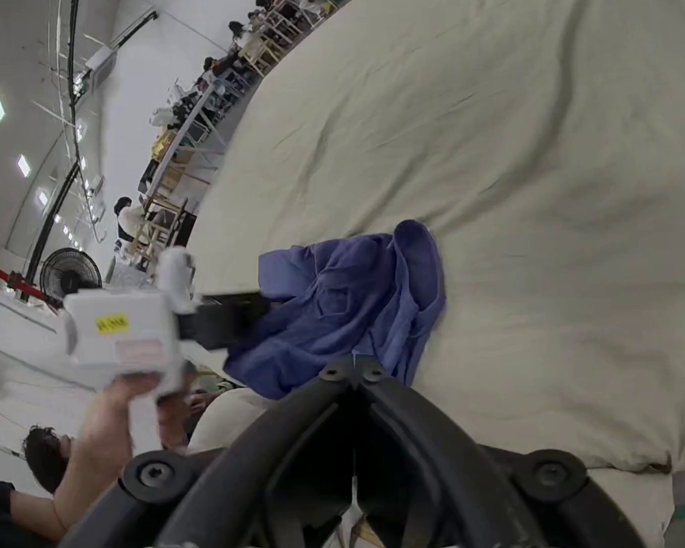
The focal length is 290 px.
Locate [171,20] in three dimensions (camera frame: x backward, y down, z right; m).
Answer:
(-4.909, -6.916, -5.056)

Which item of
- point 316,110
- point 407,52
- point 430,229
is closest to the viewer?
point 430,229

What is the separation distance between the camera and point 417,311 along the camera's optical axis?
0.244 meters

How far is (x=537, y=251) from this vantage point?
194mm

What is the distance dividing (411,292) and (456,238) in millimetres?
66

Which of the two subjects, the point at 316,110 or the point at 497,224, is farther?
the point at 316,110

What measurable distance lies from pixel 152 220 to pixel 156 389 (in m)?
4.123

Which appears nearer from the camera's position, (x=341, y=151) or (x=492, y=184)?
(x=492, y=184)

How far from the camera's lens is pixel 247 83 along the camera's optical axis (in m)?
4.960

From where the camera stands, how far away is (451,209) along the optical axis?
0.867 ft

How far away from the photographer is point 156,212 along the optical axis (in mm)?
3470

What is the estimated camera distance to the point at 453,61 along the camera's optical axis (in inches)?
12.49

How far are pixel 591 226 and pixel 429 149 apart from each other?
0.675 feet

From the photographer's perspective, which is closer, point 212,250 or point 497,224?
point 497,224

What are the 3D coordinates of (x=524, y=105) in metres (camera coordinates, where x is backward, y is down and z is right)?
(-0.223, -0.171, 0.194)

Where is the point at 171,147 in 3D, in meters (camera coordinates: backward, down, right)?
(-1.055, -0.540, -0.781)

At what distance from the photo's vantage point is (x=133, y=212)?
327.9cm

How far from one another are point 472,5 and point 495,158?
0.379 m

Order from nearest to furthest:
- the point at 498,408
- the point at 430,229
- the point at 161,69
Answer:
the point at 498,408
the point at 430,229
the point at 161,69

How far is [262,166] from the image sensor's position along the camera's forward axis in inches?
28.01

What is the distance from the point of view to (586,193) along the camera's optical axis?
0.169 m

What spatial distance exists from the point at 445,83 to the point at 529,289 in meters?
0.302

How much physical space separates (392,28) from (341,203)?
19.33 inches
